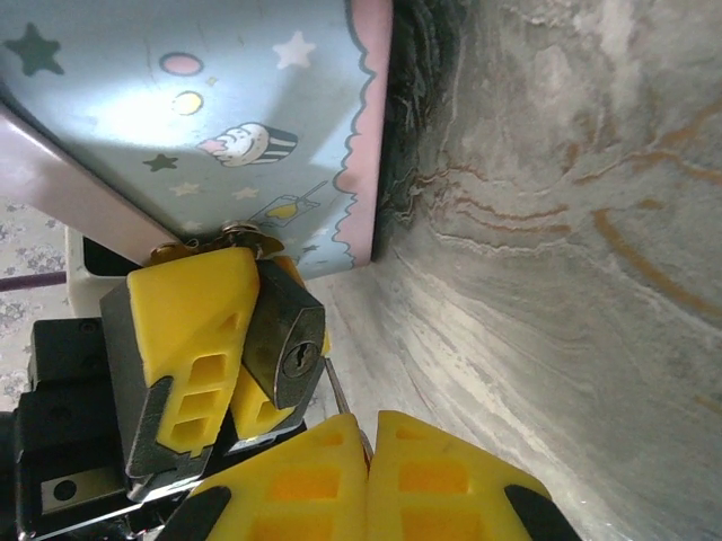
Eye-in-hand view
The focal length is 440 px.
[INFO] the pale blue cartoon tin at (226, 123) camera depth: 0.089 metres
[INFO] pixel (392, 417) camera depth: 0.086 metres
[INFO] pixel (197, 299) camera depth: 0.116 metres
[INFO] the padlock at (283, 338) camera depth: 0.118 metres
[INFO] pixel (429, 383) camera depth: 0.168 metres
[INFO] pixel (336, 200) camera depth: 0.132 metres
